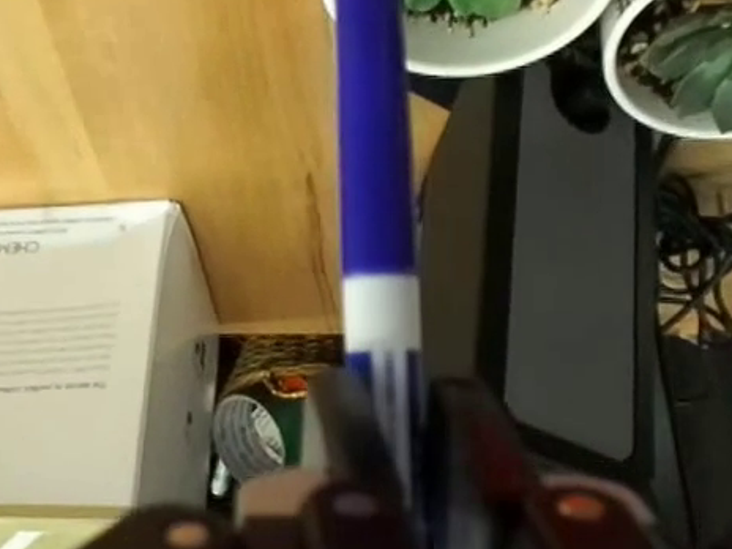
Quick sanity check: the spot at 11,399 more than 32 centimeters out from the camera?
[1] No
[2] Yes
[2] Yes

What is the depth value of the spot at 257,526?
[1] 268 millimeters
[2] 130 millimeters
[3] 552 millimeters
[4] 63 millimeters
[2] 130 millimeters

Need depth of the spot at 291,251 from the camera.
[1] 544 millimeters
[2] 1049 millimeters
[1] 544 millimeters

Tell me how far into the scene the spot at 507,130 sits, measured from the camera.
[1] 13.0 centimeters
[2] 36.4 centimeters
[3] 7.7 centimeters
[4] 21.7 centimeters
[2] 36.4 centimeters

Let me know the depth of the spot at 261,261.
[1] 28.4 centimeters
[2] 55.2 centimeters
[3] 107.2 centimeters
[2] 55.2 centimeters

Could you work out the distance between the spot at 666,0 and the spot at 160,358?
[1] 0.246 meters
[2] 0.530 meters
[1] 0.246 meters

